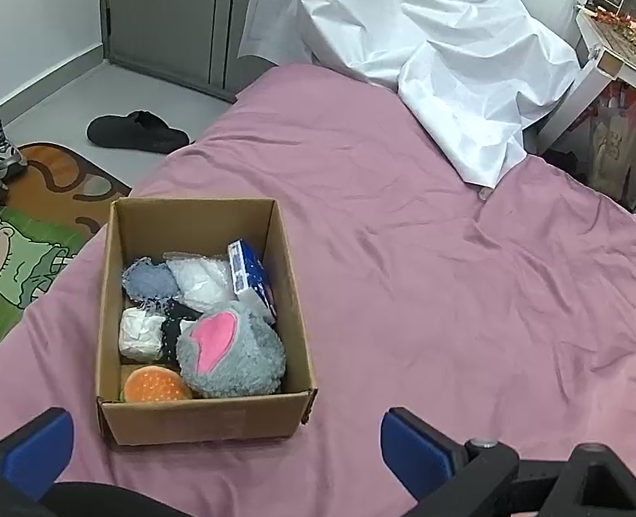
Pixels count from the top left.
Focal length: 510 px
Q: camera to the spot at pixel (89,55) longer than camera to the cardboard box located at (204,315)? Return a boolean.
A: true
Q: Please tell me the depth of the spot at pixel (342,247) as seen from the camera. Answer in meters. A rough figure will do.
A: About 0.56 m from the camera.
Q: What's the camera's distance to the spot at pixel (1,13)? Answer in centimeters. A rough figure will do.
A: 109 cm.
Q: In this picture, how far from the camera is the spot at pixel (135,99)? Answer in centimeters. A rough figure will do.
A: It's roughly 147 cm from the lens.
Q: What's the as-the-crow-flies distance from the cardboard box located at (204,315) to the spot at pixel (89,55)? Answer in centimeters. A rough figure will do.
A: My estimate is 151 cm.
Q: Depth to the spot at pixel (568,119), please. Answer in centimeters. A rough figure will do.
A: About 86 cm from the camera.
